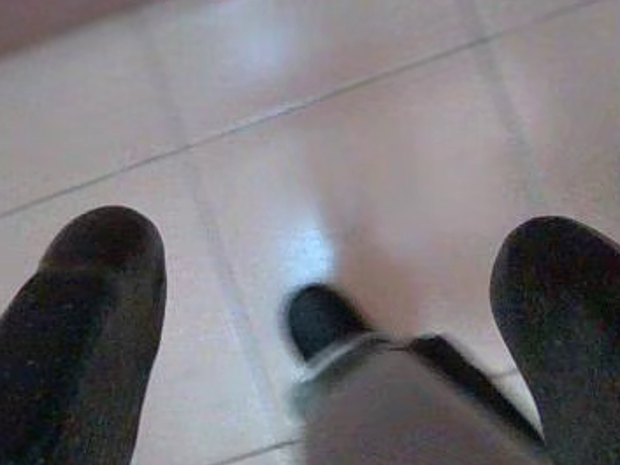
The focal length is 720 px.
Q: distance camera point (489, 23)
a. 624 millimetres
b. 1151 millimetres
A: a
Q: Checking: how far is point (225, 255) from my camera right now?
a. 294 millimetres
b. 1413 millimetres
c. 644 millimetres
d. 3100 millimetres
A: c
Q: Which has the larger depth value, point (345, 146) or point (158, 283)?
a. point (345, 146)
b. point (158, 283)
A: a
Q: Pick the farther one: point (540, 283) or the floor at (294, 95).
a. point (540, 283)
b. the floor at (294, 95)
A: b
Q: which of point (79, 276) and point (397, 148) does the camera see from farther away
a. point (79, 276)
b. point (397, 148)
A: b
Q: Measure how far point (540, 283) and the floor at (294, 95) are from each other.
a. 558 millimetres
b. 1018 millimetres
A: a
